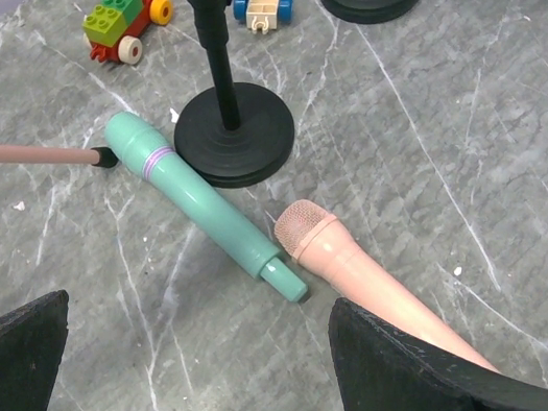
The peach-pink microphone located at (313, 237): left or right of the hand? right
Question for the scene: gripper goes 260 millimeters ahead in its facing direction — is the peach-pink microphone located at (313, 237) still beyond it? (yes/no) no
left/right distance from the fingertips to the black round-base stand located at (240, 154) 2.6 centimeters to the right
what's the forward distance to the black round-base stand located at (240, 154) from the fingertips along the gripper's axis roughly 24.7 centimeters
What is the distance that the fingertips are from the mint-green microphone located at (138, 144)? roughly 28.3 centimeters
